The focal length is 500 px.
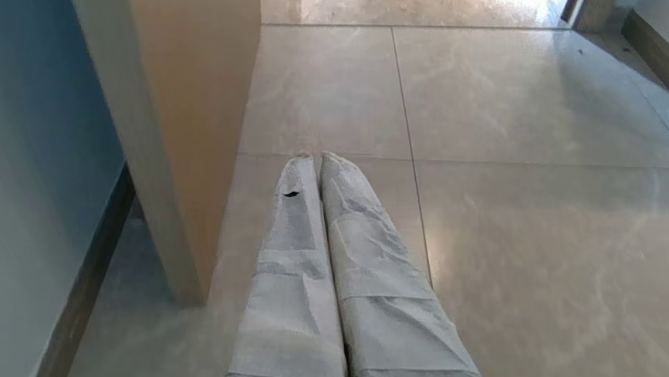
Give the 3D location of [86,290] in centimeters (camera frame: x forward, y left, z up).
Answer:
(82.7, 43.0, -17.7)

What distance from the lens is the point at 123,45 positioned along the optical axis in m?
0.496

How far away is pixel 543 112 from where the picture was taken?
52.00 inches

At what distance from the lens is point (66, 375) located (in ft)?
2.459

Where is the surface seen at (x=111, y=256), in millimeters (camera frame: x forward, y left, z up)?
(919, 428, -131)

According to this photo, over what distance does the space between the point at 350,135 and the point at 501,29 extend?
706mm

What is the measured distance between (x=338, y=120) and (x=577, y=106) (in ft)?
1.978

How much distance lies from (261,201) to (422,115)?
1.590 feet

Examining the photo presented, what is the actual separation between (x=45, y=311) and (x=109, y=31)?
464 mm

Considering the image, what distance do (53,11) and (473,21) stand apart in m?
1.290

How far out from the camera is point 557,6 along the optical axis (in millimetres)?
1703

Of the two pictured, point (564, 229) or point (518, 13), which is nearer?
point (564, 229)

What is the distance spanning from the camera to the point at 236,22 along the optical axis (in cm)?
108.4

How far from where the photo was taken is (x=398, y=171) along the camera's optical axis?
113.6 cm

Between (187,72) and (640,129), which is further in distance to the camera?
(640,129)

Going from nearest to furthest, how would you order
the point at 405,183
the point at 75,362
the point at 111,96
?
the point at 111,96 < the point at 75,362 < the point at 405,183

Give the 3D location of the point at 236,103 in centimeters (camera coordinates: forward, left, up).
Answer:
(111.2, 22.1, 19.0)

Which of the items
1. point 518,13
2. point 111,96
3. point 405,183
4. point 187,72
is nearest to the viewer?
point 111,96

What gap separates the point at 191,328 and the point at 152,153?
0.364 meters

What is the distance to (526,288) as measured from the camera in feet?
3.082

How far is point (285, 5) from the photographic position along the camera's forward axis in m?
1.686

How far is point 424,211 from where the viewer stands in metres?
1.057

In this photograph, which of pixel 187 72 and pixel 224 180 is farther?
pixel 224 180
